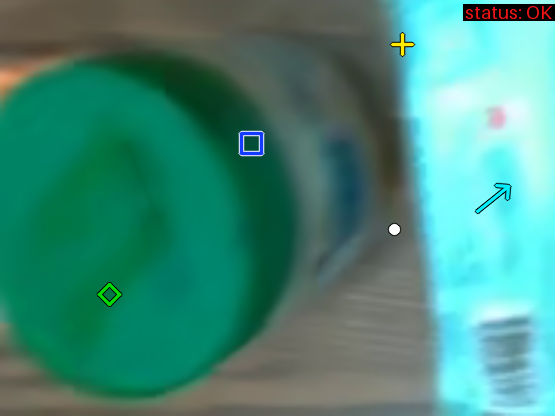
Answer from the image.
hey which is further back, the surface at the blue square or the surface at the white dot the surface at the white dot
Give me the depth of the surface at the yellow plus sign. about 20.7 centimeters
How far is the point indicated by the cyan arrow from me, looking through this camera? about 19.6 centimeters
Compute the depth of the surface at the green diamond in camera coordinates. about 17.9 centimeters
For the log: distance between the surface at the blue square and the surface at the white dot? about 7.8 centimeters
